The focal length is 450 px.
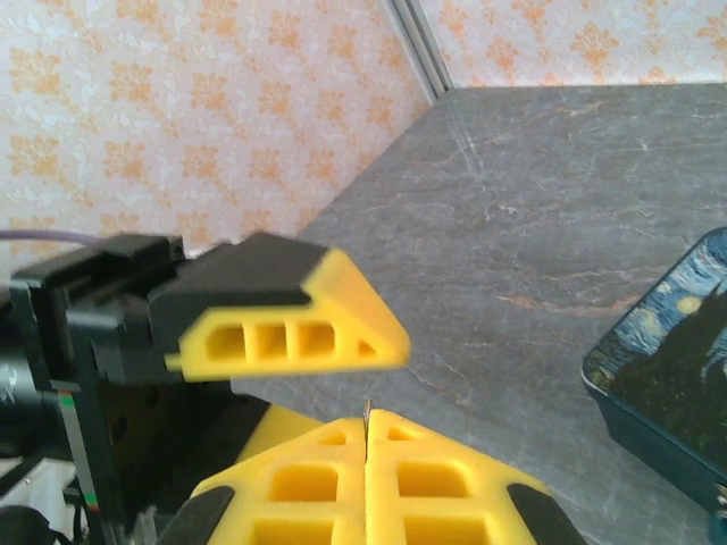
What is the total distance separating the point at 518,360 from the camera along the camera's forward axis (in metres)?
0.348

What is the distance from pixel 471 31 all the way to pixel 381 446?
71.8 cm

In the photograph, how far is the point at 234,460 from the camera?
151 mm

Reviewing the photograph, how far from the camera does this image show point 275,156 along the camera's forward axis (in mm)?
674

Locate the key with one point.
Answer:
[369, 410]

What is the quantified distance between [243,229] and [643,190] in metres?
0.524

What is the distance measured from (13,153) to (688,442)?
2.182 ft

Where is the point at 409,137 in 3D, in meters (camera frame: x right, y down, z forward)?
(0.065, -0.205, 0.696)

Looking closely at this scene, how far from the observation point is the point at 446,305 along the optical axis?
42.3 centimetres

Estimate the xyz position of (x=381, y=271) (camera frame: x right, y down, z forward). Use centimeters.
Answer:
(1.5, 0.4, 50.8)

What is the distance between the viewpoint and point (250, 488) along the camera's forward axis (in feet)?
0.210

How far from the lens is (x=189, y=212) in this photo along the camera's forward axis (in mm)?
630

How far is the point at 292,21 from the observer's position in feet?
2.064

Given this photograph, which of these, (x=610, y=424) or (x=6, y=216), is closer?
(x=610, y=424)

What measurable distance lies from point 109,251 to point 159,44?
540 mm

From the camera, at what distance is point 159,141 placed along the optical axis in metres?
0.583

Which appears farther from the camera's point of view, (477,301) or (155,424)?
(477,301)

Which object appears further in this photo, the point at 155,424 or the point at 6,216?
the point at 6,216
